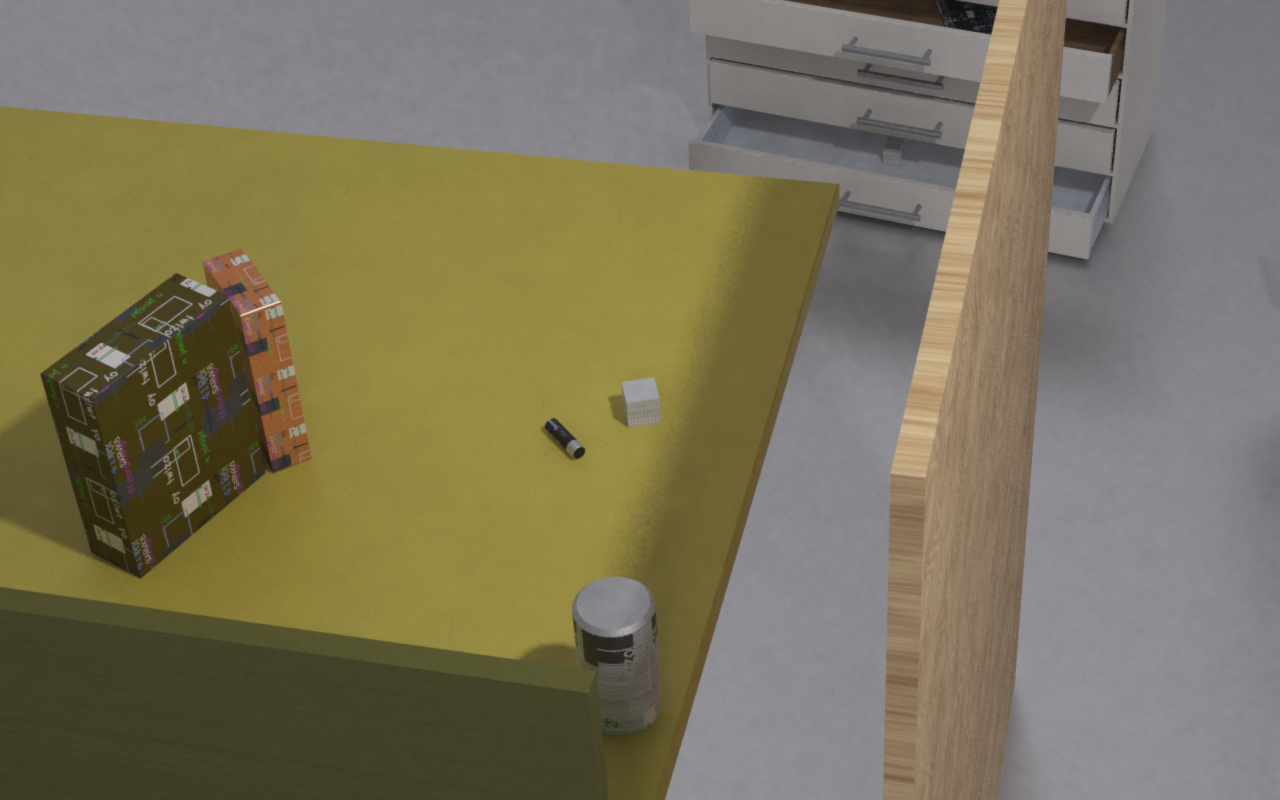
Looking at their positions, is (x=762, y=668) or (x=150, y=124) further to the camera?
(x=762, y=668)

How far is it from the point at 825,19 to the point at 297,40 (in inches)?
44.21

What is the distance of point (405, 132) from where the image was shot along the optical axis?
3901 mm

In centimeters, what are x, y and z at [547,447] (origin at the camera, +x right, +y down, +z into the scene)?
(-8.6, 4.4, 214.7)

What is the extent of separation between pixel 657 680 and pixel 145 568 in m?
0.49

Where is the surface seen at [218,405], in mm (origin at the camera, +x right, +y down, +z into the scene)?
(-373, 5, 2046)

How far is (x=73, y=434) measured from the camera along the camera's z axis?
6.435ft

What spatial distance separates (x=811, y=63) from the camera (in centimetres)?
362.1

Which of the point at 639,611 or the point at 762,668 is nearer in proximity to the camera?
the point at 639,611

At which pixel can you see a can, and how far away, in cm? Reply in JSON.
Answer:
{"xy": [620, 651], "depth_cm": 180.5}

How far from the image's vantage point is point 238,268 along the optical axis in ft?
6.79

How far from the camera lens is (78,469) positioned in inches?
78.44

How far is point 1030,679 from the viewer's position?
2.89 meters

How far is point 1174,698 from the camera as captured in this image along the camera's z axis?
2.85 meters

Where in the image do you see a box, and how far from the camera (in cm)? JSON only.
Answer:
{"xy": [155, 423], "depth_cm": 198.3}

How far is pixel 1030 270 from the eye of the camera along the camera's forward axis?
84.69 inches

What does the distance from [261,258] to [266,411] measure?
0.35m

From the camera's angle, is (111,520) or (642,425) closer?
(111,520)

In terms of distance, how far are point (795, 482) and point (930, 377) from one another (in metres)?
1.82
